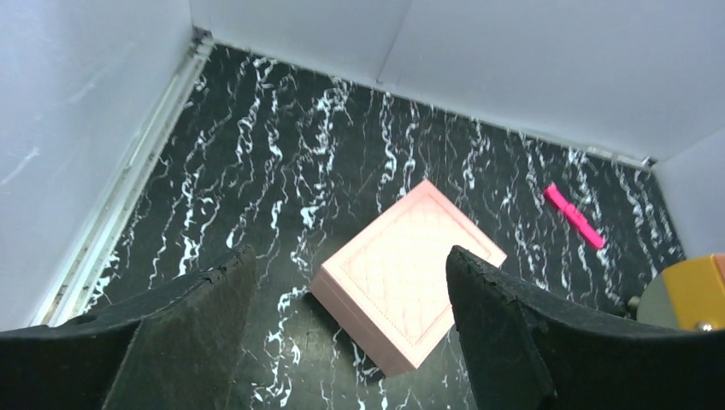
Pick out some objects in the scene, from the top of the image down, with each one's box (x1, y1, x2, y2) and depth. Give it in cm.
1. pink box: [310, 180, 506, 377]; 48.0 cm
2. bright pink marker: [544, 184, 605, 249]; 77.2 cm

